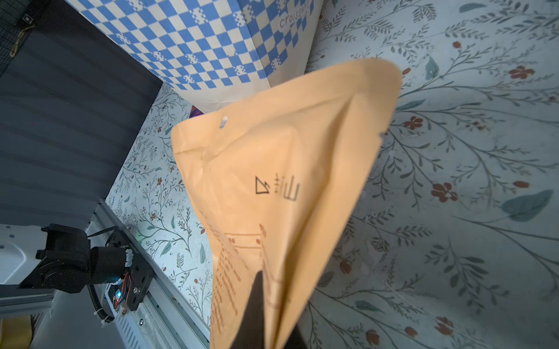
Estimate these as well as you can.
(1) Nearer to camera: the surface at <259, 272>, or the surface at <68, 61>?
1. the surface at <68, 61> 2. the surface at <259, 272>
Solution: 2. the surface at <259, 272>
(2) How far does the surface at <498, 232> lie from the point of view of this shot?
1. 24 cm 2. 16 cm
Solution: 2. 16 cm
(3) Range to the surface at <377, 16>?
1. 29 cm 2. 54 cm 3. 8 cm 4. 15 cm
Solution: 1. 29 cm
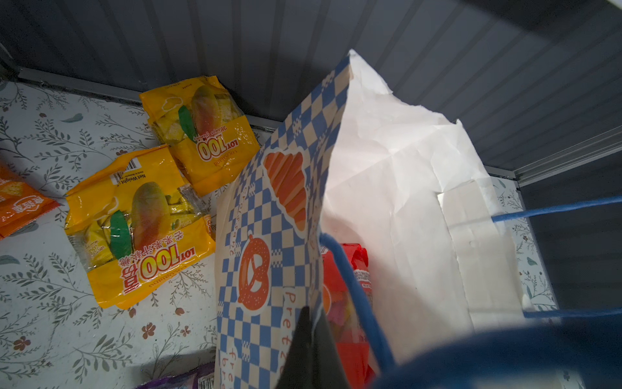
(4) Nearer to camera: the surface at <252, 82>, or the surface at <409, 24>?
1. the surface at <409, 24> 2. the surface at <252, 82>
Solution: 1. the surface at <409, 24>
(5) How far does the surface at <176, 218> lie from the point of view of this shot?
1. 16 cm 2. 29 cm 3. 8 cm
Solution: 2. 29 cm
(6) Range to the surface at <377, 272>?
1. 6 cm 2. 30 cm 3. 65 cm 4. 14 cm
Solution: 2. 30 cm
